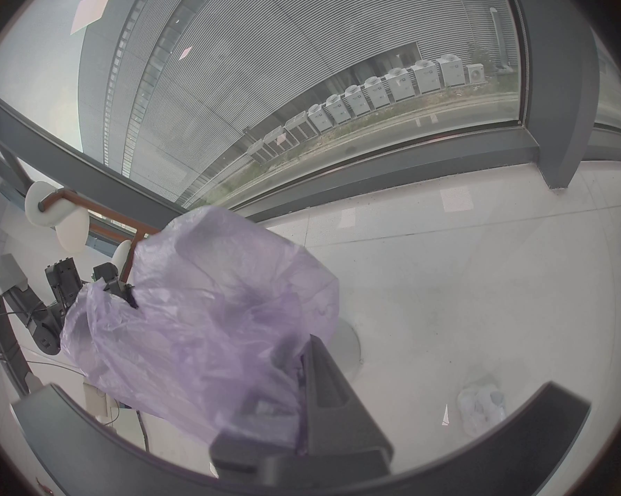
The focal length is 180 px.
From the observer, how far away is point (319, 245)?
49.1cm

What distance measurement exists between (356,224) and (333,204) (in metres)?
0.106

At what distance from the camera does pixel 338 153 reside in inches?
17.55

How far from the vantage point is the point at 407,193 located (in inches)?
15.42

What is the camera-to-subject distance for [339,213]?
1.611ft

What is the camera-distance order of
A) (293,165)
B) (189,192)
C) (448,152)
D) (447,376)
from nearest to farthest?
1. (447,376)
2. (448,152)
3. (293,165)
4. (189,192)

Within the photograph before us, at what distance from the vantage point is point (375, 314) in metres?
0.346

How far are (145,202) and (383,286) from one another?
109.5 centimetres

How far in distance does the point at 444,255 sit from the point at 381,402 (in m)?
0.307

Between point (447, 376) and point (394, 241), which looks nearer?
point (447, 376)

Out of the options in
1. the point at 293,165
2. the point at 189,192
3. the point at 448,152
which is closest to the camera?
the point at 448,152

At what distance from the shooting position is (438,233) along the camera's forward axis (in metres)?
0.322

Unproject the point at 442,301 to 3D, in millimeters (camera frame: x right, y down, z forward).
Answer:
(242, 98, 281)

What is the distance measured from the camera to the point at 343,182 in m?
0.454

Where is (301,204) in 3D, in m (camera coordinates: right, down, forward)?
(-0.026, -0.135, 0.554)

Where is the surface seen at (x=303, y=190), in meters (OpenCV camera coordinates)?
(-0.022, -0.175, 0.535)

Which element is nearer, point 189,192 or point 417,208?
point 417,208

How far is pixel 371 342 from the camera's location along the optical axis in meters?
0.328

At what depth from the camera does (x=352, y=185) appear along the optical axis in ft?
1.455

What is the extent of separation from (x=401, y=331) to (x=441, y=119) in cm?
44.8

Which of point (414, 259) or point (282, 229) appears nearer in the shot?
point (414, 259)

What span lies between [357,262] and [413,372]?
0.255 metres

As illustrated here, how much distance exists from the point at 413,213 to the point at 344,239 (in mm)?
175
